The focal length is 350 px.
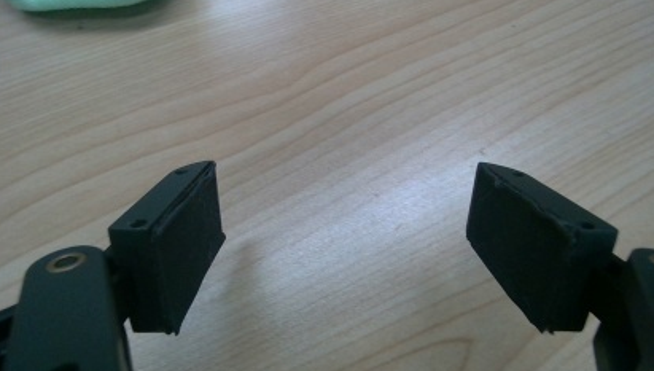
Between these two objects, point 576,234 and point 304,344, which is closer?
point 576,234

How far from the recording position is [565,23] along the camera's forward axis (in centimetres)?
18.1

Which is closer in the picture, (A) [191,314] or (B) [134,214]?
(B) [134,214]

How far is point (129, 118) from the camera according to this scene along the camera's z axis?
0.473 feet

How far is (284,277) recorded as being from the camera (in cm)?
11.4

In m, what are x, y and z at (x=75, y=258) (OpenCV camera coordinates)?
(-0.050, 0.015, 0.067)

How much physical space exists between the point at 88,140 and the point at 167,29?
0.233 ft

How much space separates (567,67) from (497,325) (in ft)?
0.43

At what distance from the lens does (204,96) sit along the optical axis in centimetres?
15.1

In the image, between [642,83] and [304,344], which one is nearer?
[304,344]

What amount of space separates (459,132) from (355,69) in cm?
5.5

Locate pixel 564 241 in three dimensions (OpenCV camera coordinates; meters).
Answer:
(0.048, 0.011, 0.070)

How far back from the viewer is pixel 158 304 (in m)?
0.07

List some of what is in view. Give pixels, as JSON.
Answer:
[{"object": "green cloth", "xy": [73, 2]}]

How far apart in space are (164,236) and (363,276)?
6.8cm

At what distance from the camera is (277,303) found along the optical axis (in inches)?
4.35

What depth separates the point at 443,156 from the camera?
139 mm

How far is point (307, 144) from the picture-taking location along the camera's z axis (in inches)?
5.53
